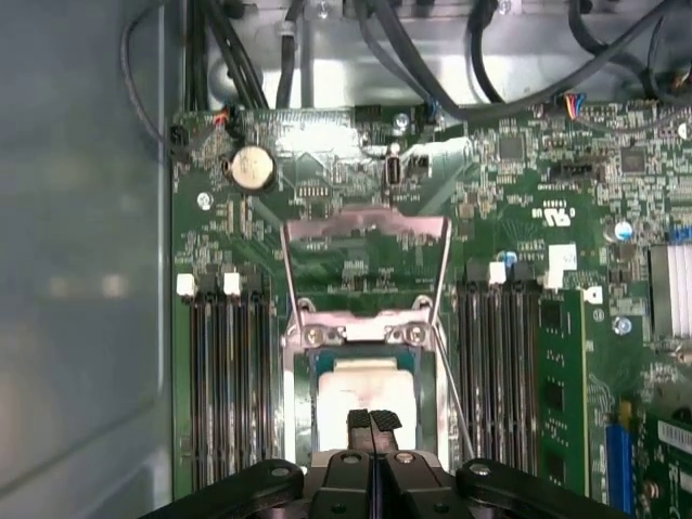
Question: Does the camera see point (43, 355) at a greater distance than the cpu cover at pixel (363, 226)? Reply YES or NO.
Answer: NO

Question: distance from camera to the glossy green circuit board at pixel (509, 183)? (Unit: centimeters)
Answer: Around 20.5 centimeters

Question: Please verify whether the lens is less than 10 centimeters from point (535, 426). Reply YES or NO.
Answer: NO

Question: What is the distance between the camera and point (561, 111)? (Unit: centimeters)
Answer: Around 20.6 centimeters

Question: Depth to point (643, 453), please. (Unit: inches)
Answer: Around 7.0 inches

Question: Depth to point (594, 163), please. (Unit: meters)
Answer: Around 0.205 meters

